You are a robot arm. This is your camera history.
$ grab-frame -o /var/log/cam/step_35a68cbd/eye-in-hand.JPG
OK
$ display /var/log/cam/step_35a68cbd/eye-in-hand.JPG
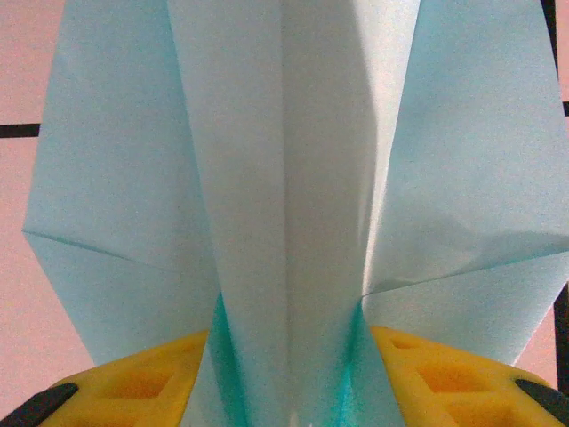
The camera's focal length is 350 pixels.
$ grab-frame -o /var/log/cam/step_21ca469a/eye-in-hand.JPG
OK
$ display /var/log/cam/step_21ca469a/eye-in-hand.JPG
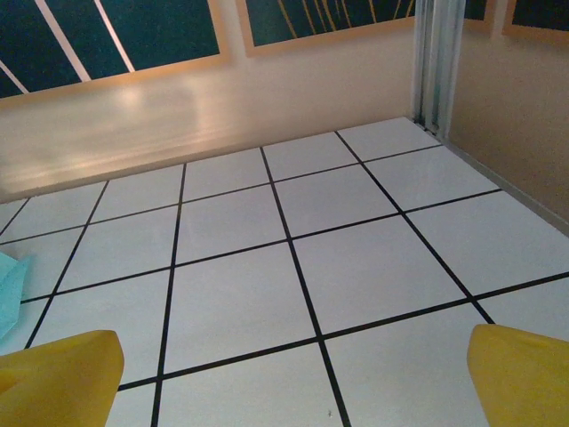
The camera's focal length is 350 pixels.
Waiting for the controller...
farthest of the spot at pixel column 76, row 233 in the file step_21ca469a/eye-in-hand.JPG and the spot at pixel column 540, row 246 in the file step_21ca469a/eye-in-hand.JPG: the spot at pixel column 76, row 233 in the file step_21ca469a/eye-in-hand.JPG
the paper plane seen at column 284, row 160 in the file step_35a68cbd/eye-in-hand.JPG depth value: 8.5 centimetres
